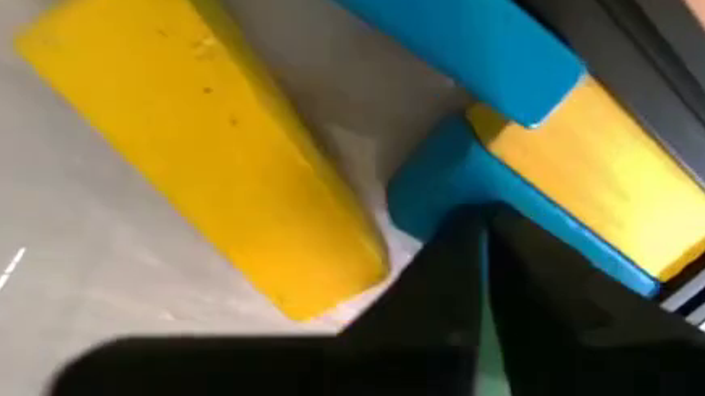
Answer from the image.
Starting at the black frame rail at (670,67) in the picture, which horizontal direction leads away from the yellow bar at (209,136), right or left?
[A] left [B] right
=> [B] right
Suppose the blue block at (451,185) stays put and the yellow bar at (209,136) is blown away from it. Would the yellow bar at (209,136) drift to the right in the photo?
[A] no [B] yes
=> [A] no
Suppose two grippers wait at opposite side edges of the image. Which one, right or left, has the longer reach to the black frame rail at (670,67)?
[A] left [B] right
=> [A] left
